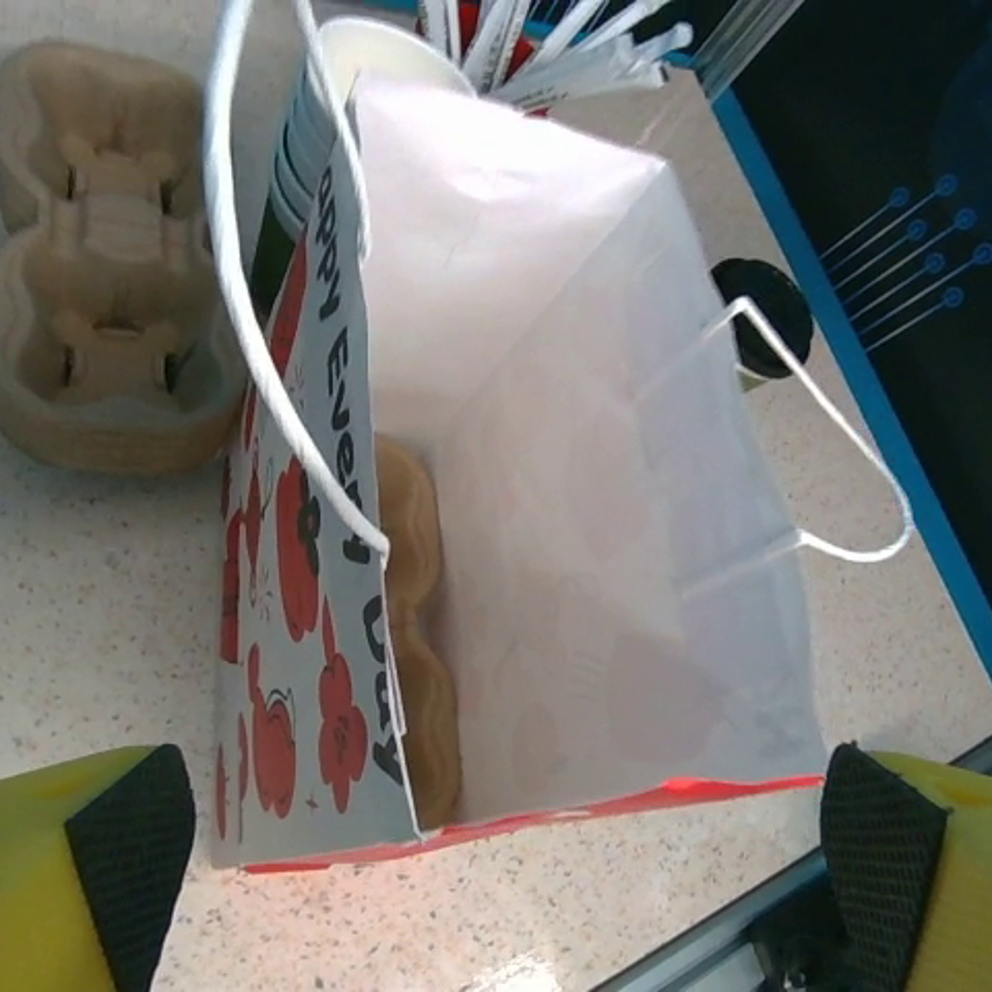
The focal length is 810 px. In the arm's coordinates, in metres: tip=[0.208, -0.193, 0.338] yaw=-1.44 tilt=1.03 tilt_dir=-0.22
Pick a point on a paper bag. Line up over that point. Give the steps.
Paper bag: at (525, 329)
Going straight down, the gripper lands at: (147, 861)
Error right in the picture ≈ 0.095 m
Error up in the picture ≈ 0.209 m
Picture right, in the arm's axes = (cos(yaw), sin(yaw)) = (cos(-1.44), sin(-1.44)) = (0.130, -0.991)
Picture up, in the arm's axes = (-sin(yaw), cos(yaw)) = (0.991, 0.130)
Move = error right × picture right + error up × picture up = 0.095 × (0.130, -0.991) + 0.209 × (0.991, 0.130) = (0.219, -0.067) m
Target = tip + move = (0.208, -0.193) + (0.219, -0.067) = (0.427, -0.260) m
Length of the move = √(0.219² + (-0.067)²) = 0.229 m
Lined up already (within 0.02 m)? 0.229 ≥ 0.02, so no
